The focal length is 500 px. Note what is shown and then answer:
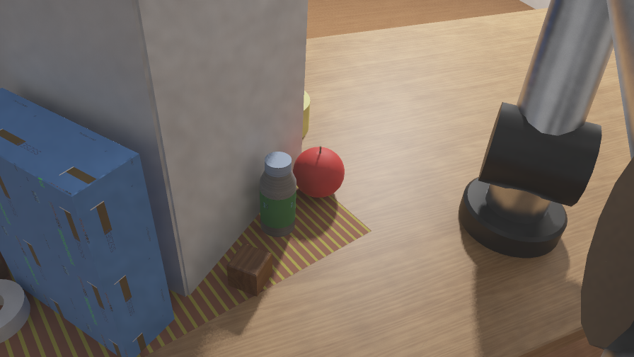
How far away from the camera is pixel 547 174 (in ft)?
1.73

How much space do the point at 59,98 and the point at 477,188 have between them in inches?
18.96

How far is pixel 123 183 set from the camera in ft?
1.21

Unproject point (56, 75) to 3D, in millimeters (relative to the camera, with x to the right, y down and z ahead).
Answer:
(-212, -84, 406)

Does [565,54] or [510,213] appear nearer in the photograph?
[565,54]

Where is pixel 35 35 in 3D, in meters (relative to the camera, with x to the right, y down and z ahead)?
(-0.220, -0.112, 0.389)

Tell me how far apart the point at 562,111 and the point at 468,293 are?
0.22 metres

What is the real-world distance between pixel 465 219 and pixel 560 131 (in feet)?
0.51

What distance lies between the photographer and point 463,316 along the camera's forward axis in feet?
1.72

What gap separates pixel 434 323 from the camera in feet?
1.69

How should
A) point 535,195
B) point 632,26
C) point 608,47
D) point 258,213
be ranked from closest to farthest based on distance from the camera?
1. point 632,26
2. point 608,47
3. point 535,195
4. point 258,213

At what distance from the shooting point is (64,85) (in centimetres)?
40.9

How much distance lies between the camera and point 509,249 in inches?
22.99

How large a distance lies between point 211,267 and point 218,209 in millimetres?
73

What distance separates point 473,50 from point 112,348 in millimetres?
887

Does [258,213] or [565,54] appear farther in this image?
[258,213]

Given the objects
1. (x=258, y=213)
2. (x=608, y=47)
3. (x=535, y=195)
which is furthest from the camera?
(x=258, y=213)

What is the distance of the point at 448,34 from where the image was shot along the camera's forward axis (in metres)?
1.10

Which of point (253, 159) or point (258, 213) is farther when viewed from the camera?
point (258, 213)

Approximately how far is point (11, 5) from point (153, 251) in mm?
222

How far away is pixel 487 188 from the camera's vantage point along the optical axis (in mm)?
637

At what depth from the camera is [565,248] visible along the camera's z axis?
61.0cm

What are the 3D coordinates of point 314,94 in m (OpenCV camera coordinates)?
(-0.004, -0.146, 0.866)
